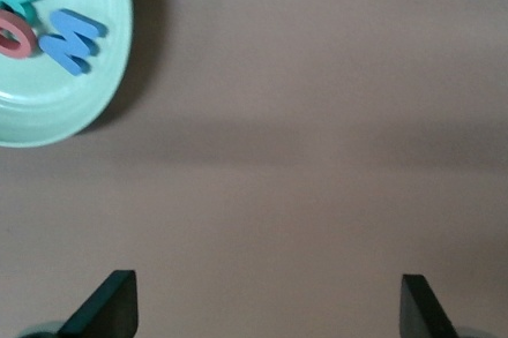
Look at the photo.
- If the image were rotated by two quarter turns, would the blue letter at (72, 39) sit on the right or left?
- Right
- If the next step is backing off from the blue letter at (72, 39), which way, left or right in the camera image, should the gripper head?
- Right
